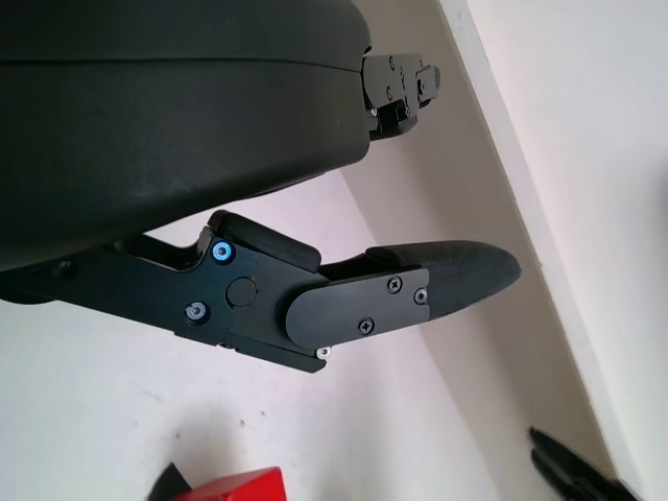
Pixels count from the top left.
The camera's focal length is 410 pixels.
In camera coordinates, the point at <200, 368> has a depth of 24.8 centimetres.
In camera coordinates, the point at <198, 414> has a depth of 23.6 centimetres.
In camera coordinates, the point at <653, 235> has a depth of 55.0 centimetres.
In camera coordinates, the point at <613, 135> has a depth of 49.6 centimetres.
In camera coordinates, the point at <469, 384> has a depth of 66.1 centimetres.
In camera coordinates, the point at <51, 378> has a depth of 17.9 centimetres.
